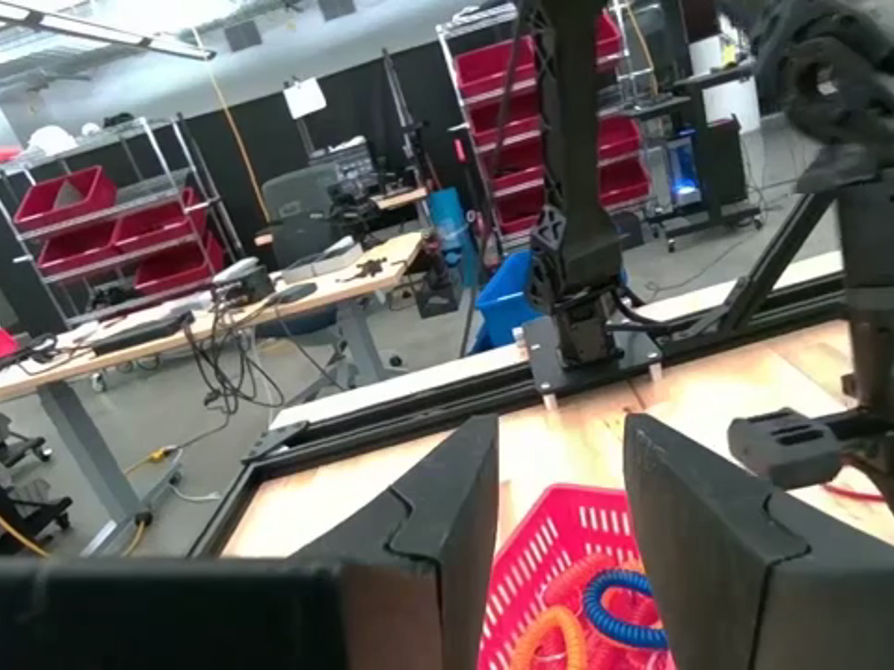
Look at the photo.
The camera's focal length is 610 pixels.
**Side of the blue coil with respect to the end effector: left or right? Answer in a sentence.**
In the photo, the blue coil is found to the right of the gripper.

**how much further does the gripper need to advance to be level with the blue coil
Answer in a sentence.**
The remaining forward travel before the fingers are even with the blue coil is 4.9 inches.

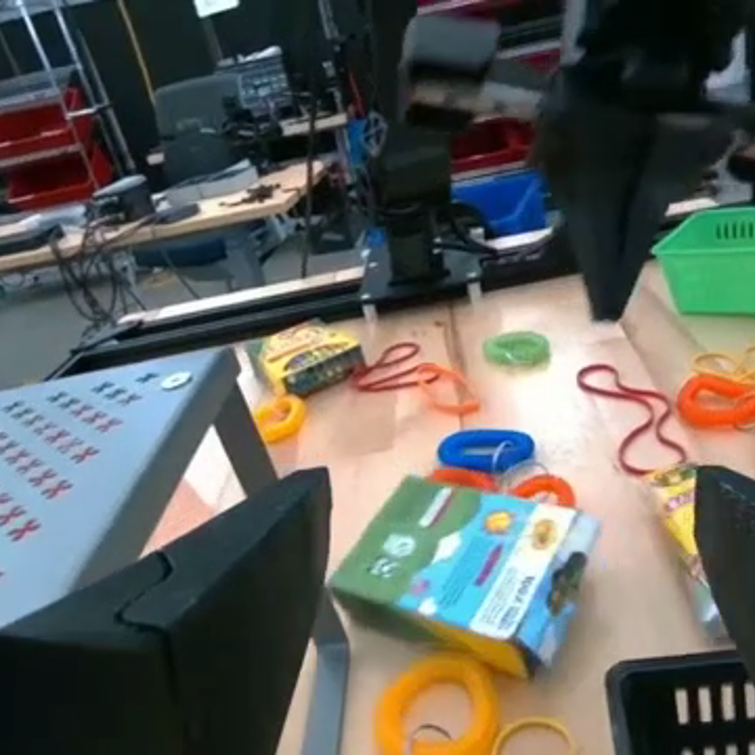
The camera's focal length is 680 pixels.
**Side of the black basket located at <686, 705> with respect to the end effector: left or right? Answer in a sentence.**
In the photo, the black basket is found to the right of the gripper.

**how much further does the gripper need to advance to be level with the black basket
Answer in a sentence.**
The remaining forward travel before the fingers are even with the black basket is 2.7 inches.

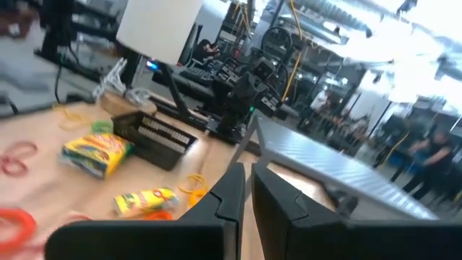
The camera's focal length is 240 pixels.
**Side of the small yellow crayon pack located at <95, 152> with respect to the end effector: left or right? Answer in a sentence.**
In the photo, the small yellow crayon pack located at <95, 152> is found to the left of the gripper.

**how much further does the gripper need to advance to be level with the small yellow crayon pack located at <95, 152>
Answer in a sentence.**
The remaining forward travel before the fingers are even with the small yellow crayon pack located at <95, 152> is 9.1 inches.

